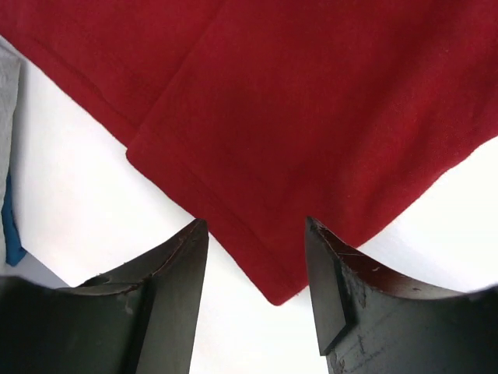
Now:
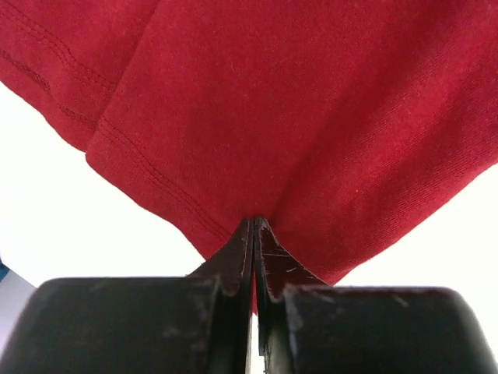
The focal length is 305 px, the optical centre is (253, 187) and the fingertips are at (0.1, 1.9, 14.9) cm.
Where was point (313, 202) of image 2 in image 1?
[314, 198]
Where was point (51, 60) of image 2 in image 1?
[104, 68]
